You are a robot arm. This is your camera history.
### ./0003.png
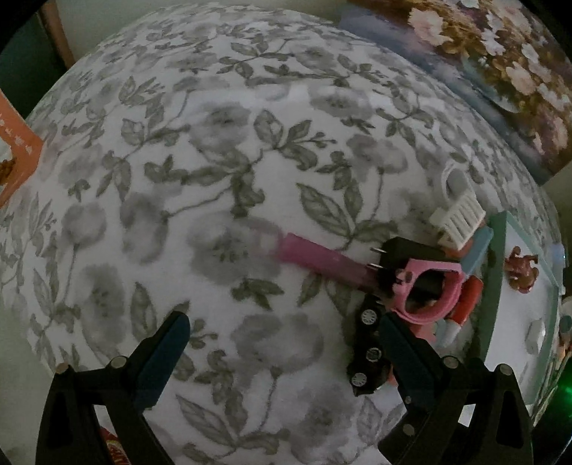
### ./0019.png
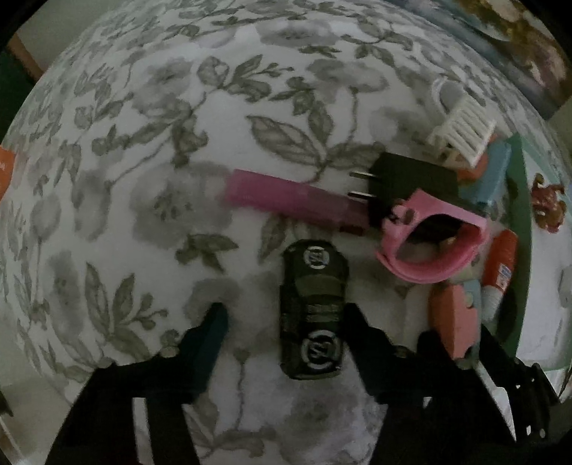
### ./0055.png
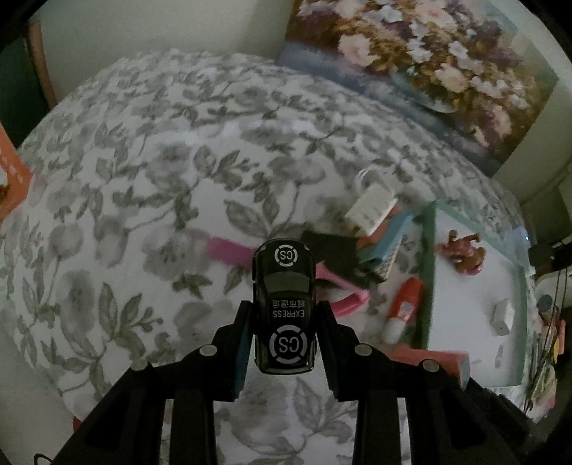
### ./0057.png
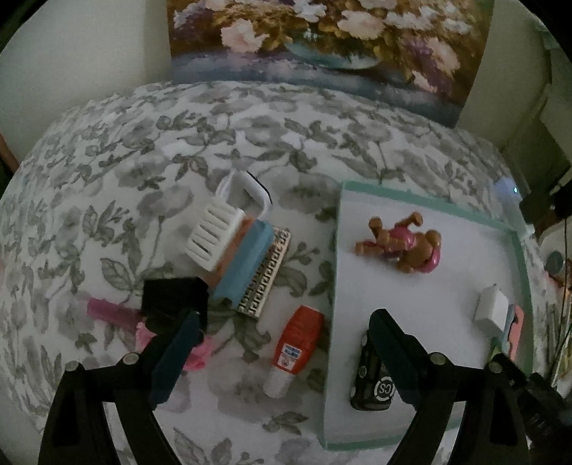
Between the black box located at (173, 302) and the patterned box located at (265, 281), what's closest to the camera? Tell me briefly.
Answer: The black box, I think.
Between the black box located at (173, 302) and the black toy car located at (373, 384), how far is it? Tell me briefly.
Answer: Roughly 15.9 cm in a straight line.
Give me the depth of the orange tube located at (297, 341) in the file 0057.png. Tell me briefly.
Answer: Around 15.2 cm.
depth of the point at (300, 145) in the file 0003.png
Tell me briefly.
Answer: 19.9 cm or so.
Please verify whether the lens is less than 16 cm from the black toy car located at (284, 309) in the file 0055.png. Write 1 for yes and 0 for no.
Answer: 1
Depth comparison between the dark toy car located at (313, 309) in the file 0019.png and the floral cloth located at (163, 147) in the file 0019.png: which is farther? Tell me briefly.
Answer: That's the floral cloth.
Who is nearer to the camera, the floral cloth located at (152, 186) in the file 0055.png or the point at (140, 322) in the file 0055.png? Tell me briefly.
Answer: The point at (140, 322) in the file 0055.png sits closer.
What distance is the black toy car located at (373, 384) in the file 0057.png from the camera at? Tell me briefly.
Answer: Its depth is about 12.9 cm.
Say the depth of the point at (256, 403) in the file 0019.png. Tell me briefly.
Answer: The point at (256, 403) in the file 0019.png sits about 10.6 cm away.
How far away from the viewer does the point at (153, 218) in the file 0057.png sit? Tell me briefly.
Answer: 21.5 cm from the camera.
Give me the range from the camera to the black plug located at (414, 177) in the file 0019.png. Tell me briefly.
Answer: It's about 10.7 cm away.
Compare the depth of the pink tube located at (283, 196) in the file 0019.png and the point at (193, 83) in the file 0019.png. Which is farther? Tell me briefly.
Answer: The point at (193, 83) in the file 0019.png is more distant.
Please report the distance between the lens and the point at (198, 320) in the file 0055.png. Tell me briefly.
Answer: Maybe 17.7 cm.
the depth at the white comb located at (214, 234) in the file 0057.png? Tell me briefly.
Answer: 16.2 cm or so.
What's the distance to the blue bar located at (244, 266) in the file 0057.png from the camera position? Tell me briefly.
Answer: Close to 15.7 cm.
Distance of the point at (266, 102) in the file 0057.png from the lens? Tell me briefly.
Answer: 32.2 cm or so.
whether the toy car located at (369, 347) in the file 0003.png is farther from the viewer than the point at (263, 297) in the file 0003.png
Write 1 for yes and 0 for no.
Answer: 0
